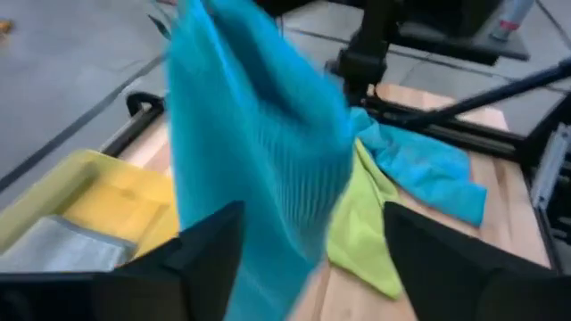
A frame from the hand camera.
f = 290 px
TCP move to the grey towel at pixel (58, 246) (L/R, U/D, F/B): Left by 31.1 cm, down by 17.5 cm, forward by 21.6 cm
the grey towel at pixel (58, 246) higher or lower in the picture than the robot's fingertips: Lower
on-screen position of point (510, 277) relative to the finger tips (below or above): Below
